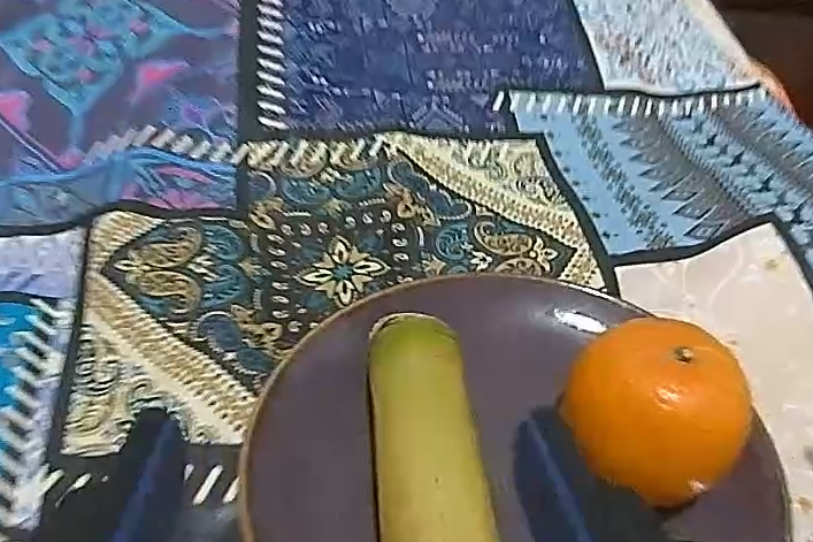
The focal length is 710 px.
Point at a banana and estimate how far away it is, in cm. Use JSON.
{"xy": [436, 488], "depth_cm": 19.8}
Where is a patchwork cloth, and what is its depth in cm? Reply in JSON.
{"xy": [146, 99], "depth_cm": 36.0}
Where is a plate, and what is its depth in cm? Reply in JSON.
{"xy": [305, 513], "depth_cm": 21.1}
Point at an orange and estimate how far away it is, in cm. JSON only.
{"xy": [657, 411], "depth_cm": 20.7}
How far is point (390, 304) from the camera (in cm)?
28.2
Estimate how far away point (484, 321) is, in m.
0.281
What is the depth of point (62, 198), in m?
0.332
